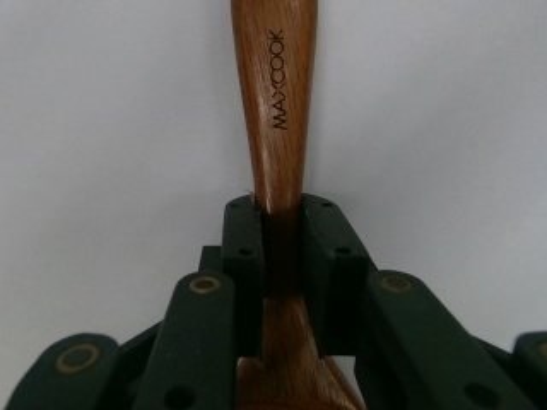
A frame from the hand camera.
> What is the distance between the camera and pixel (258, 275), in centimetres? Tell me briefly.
About 7.7cm.
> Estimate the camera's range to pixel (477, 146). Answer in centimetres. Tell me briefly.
Estimated at 11.6cm.
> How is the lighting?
Dim and soft
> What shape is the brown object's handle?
Long, narrowing toward the gripper
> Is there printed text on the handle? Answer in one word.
Yes
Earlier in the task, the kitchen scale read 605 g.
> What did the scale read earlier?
The scale read 605 g.
